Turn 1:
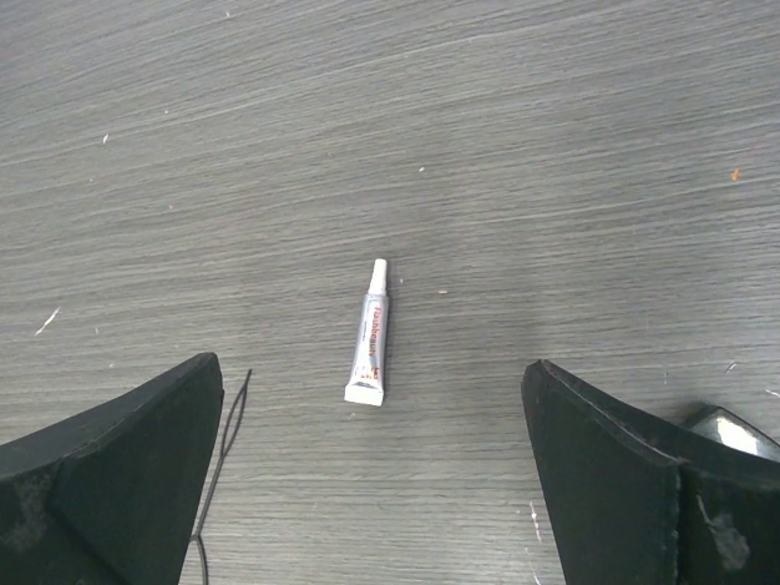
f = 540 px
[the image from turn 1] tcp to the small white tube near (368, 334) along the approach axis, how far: roughly 0.076 metres
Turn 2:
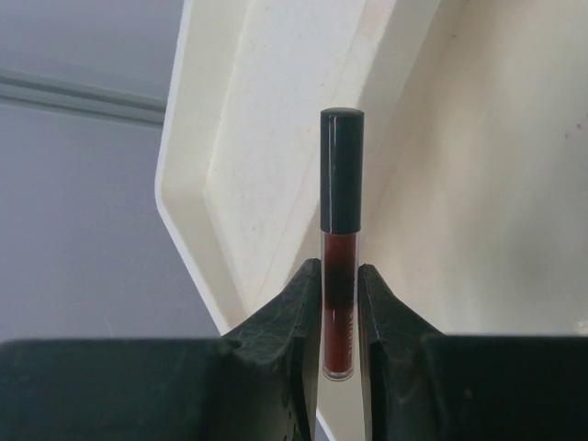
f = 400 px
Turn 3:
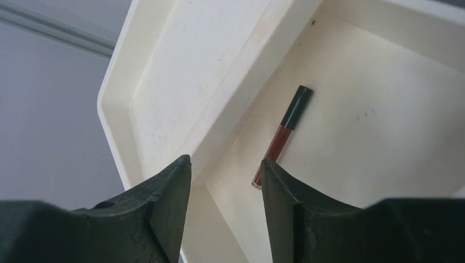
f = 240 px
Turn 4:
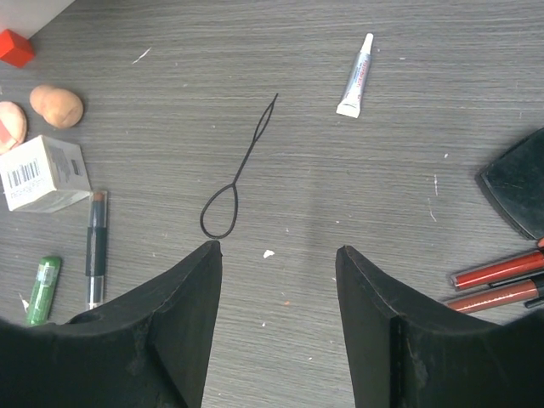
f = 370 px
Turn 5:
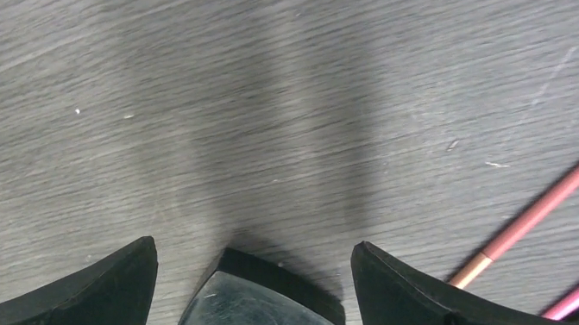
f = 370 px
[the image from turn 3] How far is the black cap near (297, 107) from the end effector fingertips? roughly 0.095 metres
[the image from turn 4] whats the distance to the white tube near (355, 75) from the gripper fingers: roughly 0.218 metres
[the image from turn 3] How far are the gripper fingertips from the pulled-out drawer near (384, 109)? roughly 0.120 metres
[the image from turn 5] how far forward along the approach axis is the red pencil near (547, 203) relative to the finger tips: roughly 0.008 metres
